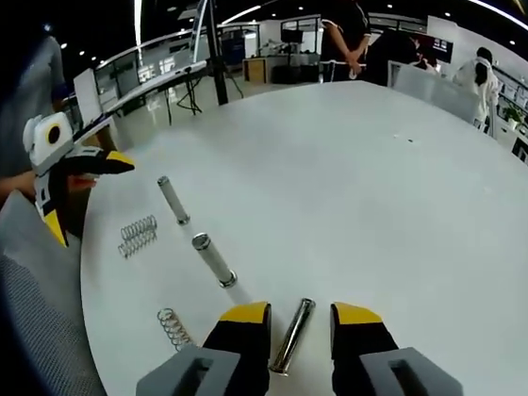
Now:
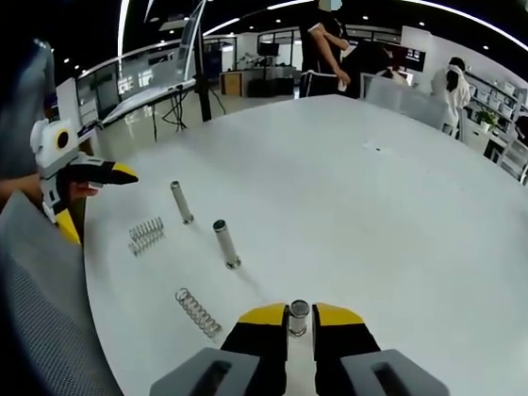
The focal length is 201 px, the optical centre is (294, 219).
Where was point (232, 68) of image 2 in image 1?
[255, 54]
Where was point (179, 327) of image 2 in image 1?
[163, 348]
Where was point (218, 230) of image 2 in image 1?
[200, 247]
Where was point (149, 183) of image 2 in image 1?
[149, 171]
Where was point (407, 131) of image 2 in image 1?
[439, 123]
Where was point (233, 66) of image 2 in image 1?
[256, 53]
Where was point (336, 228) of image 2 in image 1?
[359, 239]
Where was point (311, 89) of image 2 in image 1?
[334, 77]
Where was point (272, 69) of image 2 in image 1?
[297, 56]
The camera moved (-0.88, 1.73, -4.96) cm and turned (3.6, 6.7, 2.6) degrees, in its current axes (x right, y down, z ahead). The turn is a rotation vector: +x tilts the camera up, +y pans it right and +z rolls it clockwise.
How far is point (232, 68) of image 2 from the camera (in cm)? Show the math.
Same point in image 1: (255, 54)
Lens distortion: too large to triangulate
Depth ≈ 363.0 cm
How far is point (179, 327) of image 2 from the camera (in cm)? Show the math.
Same point in image 1: (163, 348)
Lens distortion: too large to triangulate
Depth ≈ 14.0 cm
